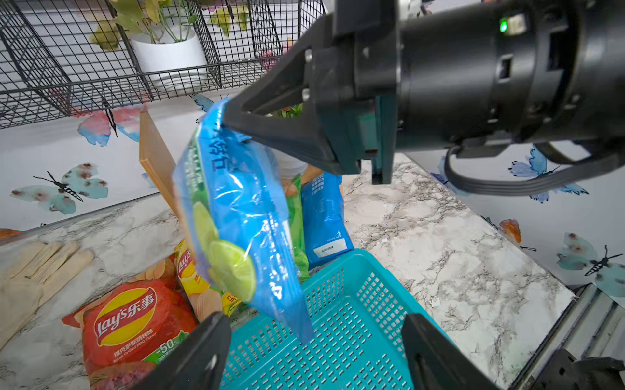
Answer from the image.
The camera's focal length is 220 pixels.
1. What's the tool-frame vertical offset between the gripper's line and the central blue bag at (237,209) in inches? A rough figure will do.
1 inch up
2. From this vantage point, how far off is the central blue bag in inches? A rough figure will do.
5 inches
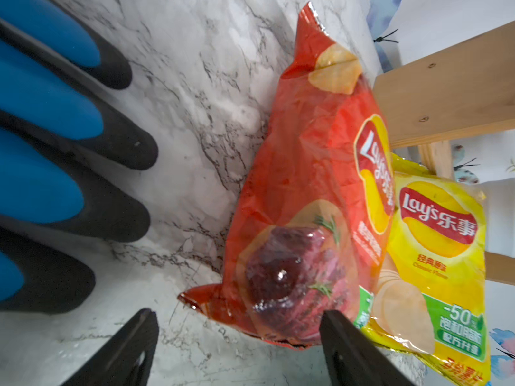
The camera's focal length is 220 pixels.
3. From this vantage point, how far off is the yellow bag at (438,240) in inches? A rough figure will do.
8 inches
